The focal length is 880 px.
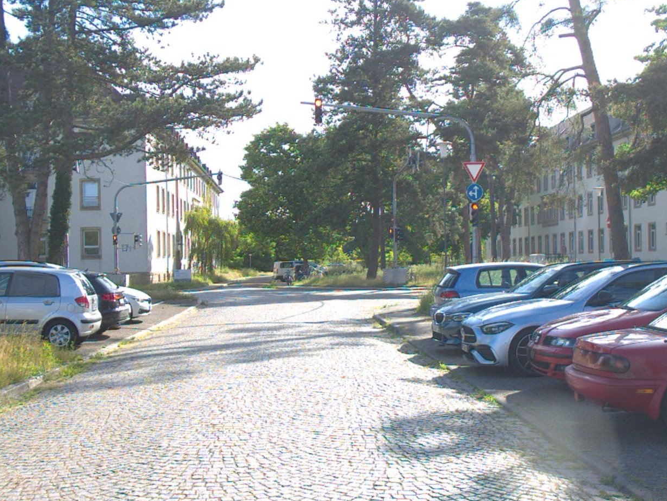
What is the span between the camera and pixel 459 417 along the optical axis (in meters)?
9.08

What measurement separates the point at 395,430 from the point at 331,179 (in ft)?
172

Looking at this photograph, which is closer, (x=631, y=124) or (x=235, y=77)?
(x=631, y=124)

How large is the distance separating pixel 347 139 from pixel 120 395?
160ft

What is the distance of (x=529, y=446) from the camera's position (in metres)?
7.86

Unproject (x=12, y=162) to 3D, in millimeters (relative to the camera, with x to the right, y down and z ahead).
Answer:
(-13566, -3559, 36946)

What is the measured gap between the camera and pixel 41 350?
13.4m

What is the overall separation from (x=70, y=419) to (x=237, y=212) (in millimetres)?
64808

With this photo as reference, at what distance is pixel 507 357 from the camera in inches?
478

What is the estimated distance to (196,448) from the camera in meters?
7.48

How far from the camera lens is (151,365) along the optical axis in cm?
1391

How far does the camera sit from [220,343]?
17.7 meters

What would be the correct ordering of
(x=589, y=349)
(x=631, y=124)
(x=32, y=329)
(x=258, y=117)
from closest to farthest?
(x=589, y=349) → (x=32, y=329) → (x=631, y=124) → (x=258, y=117)

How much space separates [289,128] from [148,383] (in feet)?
212

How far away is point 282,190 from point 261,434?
64.3 metres

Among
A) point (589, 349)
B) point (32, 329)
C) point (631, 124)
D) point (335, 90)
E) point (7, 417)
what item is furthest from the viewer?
point (335, 90)

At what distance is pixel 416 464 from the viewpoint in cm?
689

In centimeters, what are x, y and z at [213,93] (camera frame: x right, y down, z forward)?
(-509, -636, 3730)

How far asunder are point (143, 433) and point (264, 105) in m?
29.1

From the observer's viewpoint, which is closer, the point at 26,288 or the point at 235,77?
the point at 26,288

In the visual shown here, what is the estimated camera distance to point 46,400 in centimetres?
1065

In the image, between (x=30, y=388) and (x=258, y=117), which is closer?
(x=30, y=388)

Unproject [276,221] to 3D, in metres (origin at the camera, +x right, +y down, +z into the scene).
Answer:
(-4.86, -2.27, 73.83)
